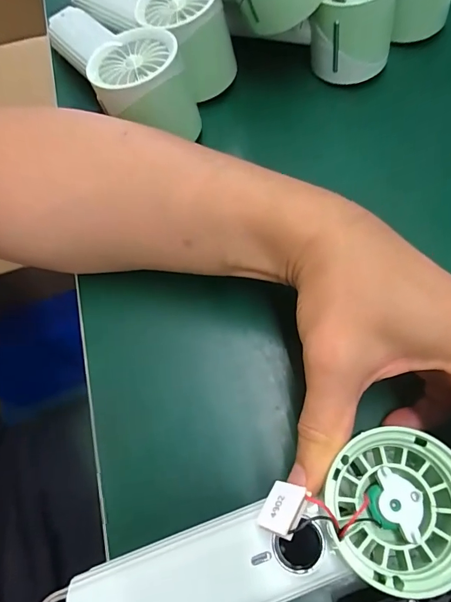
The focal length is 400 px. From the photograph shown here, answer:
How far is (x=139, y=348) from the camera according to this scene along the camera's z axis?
262 millimetres

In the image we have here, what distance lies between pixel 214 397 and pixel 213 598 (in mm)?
104

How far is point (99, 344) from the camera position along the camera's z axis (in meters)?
0.264

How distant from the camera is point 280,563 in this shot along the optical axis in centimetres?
16.1

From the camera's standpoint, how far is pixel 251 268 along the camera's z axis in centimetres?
21.5

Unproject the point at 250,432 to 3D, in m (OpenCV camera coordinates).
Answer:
(0.015, 0.078, 0.230)

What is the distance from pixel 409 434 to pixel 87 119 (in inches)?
9.40

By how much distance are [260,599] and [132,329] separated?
168 mm

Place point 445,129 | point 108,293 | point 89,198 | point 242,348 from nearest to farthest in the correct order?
point 89,198 → point 242,348 → point 108,293 → point 445,129

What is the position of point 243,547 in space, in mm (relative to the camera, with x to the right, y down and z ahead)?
(8, 106, 166)

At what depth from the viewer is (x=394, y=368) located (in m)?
0.165

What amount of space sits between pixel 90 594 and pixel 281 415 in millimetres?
124

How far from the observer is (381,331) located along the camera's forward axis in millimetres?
159

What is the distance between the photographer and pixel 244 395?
239mm

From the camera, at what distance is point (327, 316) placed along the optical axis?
0.550 ft

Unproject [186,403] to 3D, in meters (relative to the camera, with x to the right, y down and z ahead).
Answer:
(-0.024, 0.063, 0.243)

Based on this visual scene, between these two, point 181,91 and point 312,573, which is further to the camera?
point 181,91

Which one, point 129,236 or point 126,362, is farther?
point 126,362

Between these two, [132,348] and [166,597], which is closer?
[166,597]

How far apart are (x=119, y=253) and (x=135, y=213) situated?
3.5 cm

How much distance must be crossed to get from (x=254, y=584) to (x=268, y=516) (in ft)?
0.098

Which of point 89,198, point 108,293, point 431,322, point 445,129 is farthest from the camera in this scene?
point 445,129

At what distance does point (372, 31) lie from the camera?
0.303 meters
